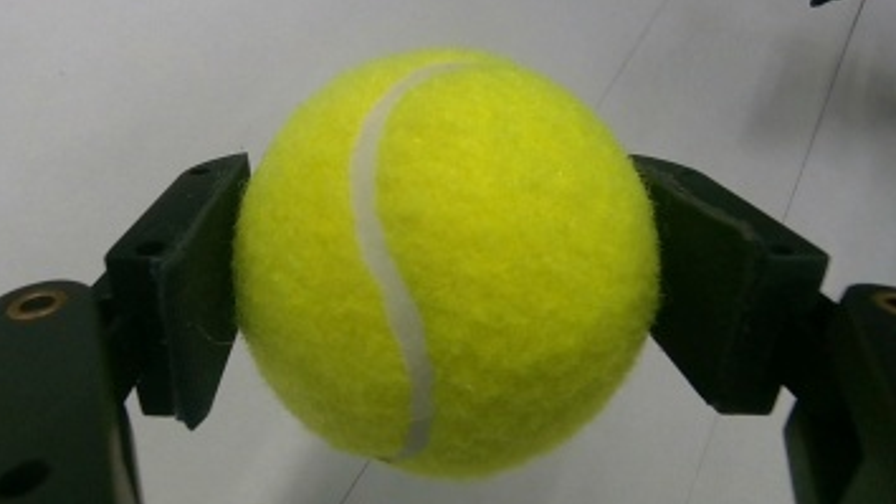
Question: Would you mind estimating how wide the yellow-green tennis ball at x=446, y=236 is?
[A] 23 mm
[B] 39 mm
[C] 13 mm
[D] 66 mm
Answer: [D] 66 mm

